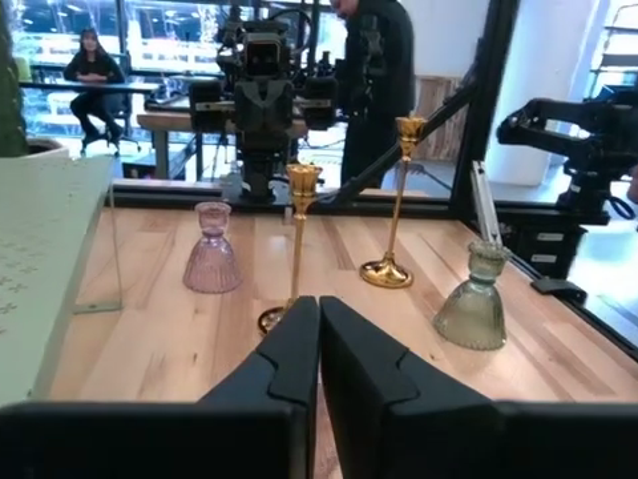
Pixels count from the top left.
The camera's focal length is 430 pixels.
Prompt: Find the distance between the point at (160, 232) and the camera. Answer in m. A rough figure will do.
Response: Depth: 0.66 m.

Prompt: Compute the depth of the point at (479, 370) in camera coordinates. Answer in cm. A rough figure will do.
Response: Close to 41 cm.

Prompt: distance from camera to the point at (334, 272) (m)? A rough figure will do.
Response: Close to 0.58 m.

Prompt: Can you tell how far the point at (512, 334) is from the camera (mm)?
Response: The camera is 479 mm from the point at (512, 334).

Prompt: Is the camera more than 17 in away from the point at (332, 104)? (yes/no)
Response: Yes

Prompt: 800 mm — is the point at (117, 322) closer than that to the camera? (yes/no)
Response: Yes

